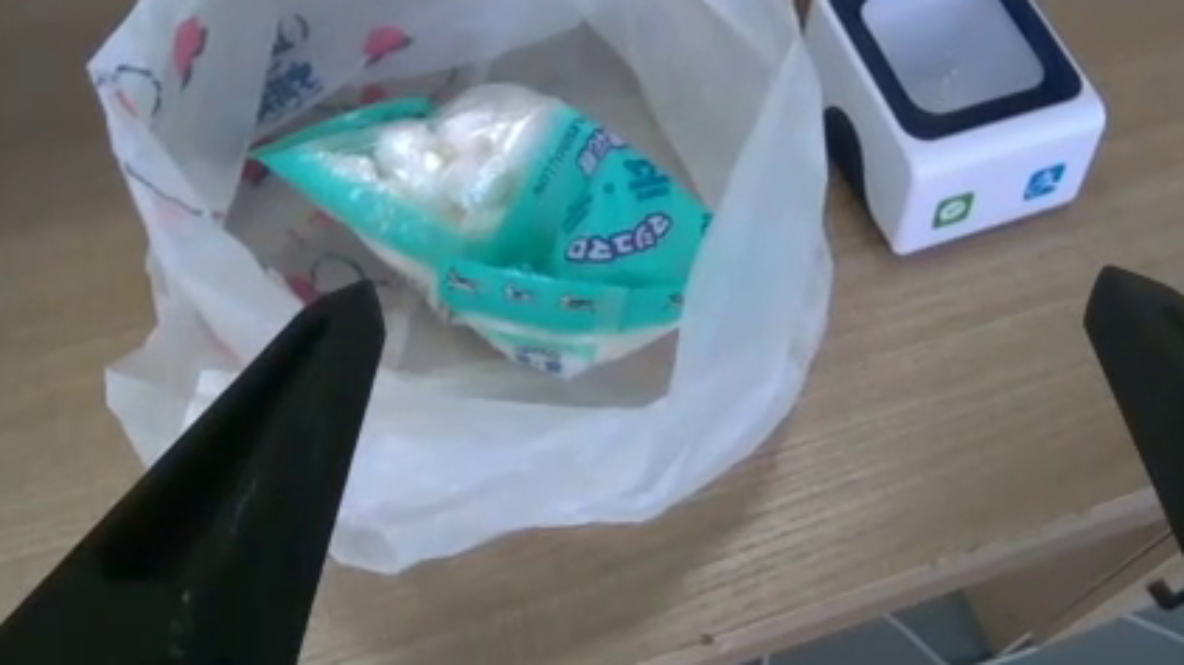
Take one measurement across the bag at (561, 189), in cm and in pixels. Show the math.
Physical span: about 23.0 cm
Edge pixels: (137, 211), (824, 176)
Span in the image = sqrt((824 - 137)^2 + (211 - 176)^2) = 688 px
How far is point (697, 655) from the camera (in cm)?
31.4
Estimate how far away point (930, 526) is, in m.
0.34
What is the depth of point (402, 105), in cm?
38.3
